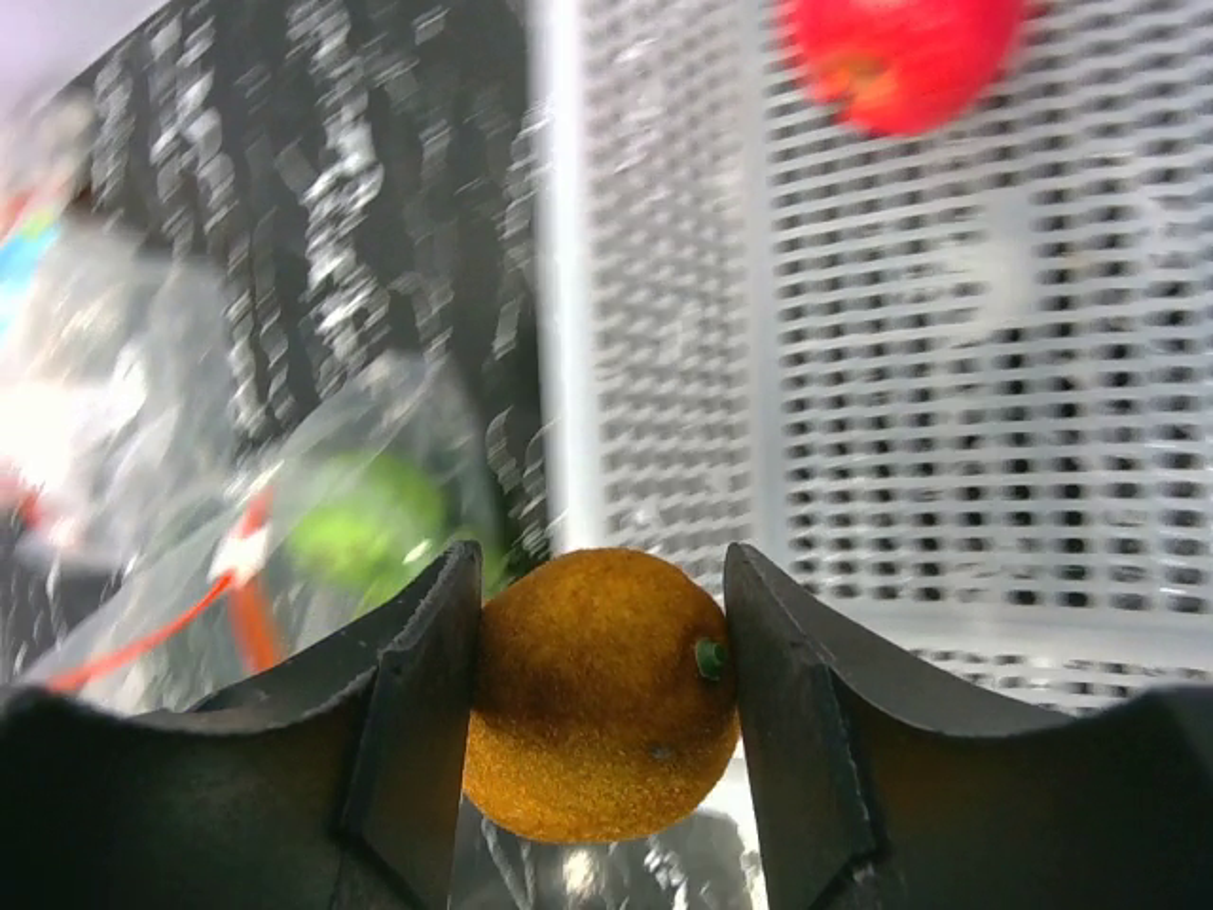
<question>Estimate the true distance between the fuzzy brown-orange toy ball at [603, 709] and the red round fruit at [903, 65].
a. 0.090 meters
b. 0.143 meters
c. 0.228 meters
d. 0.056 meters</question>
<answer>c</answer>
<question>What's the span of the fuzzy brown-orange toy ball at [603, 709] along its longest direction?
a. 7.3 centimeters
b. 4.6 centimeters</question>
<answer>b</answer>
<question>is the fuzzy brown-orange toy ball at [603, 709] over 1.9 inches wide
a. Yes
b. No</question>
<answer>b</answer>
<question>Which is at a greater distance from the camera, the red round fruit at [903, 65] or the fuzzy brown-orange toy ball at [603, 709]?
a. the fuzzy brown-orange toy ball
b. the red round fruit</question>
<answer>b</answer>
